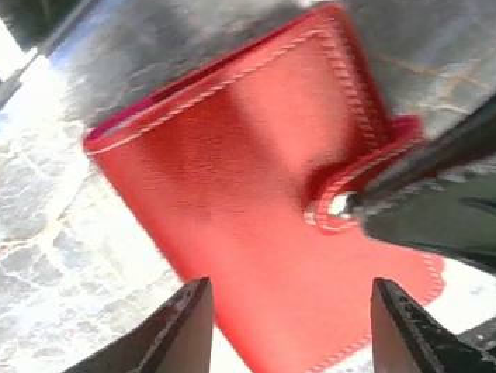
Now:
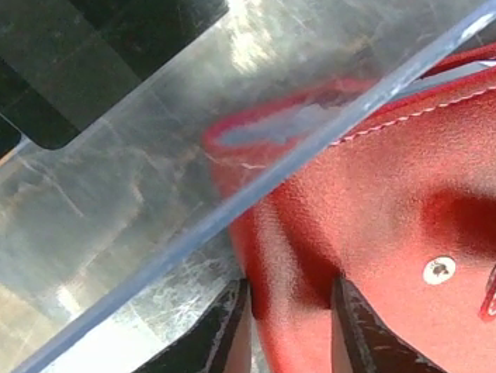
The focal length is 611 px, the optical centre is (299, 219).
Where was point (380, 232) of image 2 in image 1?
[276, 175]
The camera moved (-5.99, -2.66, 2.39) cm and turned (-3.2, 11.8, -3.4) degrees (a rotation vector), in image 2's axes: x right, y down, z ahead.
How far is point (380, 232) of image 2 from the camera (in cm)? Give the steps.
Match in image 1: (276, 175)
Lens distortion: small
With the camera's turn undone = (276, 175) rotated by (3.2, -11.8, 3.4) degrees = (151, 133)
Shift in x = 151 − 380 = -229 px
Pixels from centre = 151 − 299 = -148 px
Depth = (focal length × move right − pixels from centre × move ahead) / shift = (611 × (-5.99) − (-148) × 2.39) / (-229) = (-3659.89 − (-353.72)) / (-229) = -3306.17 / (-229) = 14.4 cm
